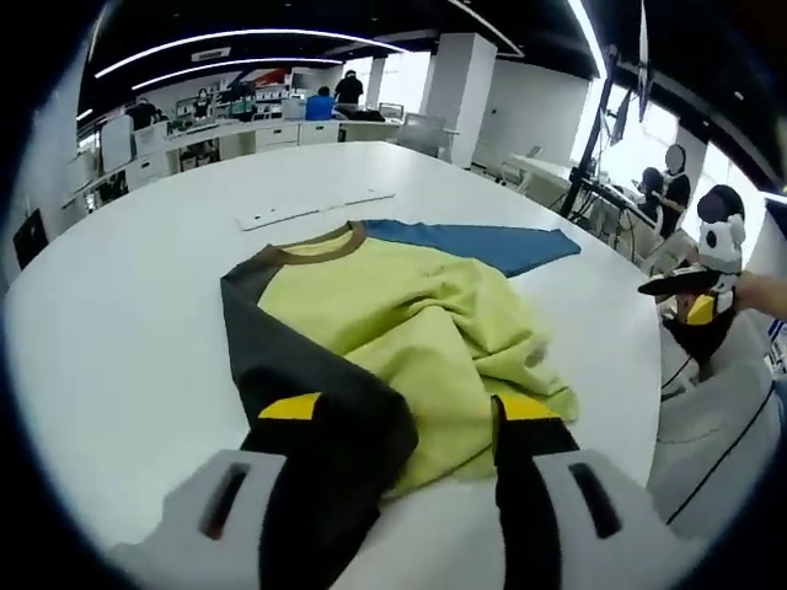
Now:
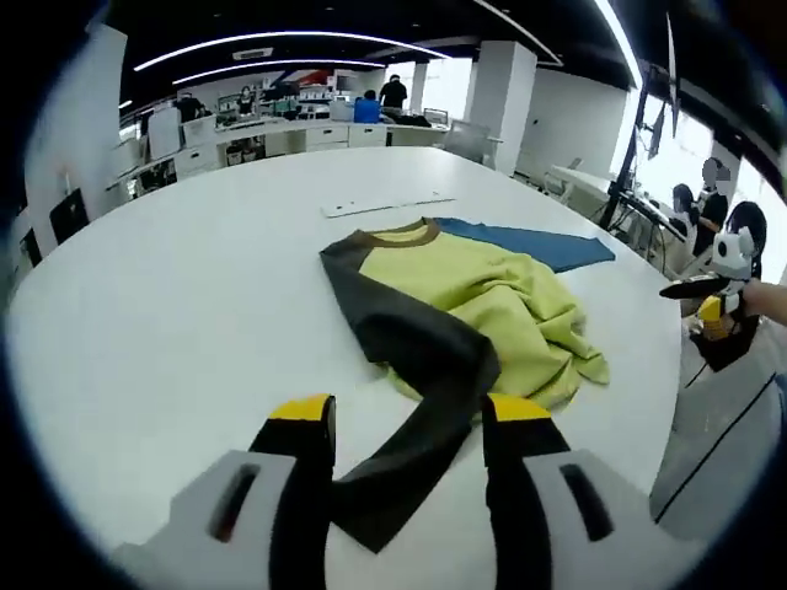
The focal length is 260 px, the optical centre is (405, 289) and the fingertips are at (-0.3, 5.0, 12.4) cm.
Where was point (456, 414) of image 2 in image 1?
[359, 496]
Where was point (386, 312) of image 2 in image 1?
[269, 364]
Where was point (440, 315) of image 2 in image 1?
[337, 364]
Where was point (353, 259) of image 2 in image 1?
[256, 285]
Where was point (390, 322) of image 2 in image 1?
[271, 379]
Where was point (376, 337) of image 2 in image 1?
[257, 399]
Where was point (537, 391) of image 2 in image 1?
[469, 461]
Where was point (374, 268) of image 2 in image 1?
[276, 295]
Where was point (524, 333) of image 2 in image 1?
[455, 383]
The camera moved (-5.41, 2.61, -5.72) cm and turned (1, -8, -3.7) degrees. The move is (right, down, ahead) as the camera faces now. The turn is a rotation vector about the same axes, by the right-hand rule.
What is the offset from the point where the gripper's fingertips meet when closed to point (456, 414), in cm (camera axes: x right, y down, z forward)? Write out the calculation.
Match in image 1: (359, 496)
Lens distortion: too large to triangulate
Depth by eye ≈ 17.1 cm
Right of the camera ≈ 3.8 cm
Down from the camera ≈ 9.2 cm
Offset = (right, down, depth) - fingertips = (3.8, 9.2, 17.1) - (-0.3, 5.0, 12.4) = (4.1, 4.2, 4.7) cm
Would the fingertips close on that exact spot? no
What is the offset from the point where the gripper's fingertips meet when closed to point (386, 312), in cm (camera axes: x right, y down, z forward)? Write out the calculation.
Match in image 1: (269, 364)
Lens distortion: too large to triangulate
Depth by eye ≈ 21.9 cm
Right of the camera = (x - centre x) × depth / focal length = (386 - 405) × 21.9 / 260 = -1.6 cm
Down from the camera = (y - centre y) × depth / focal length = (312 - 289) × 21.9 / 260 = 1.9 cm
Offset = (right, down, depth) - fingertips = (-1.6, 1.9, 21.9) - (-0.3, 5.0, 12.4) = (-1.3, -3.1, 9.5) cm
Would the fingertips close on that exact spot? no
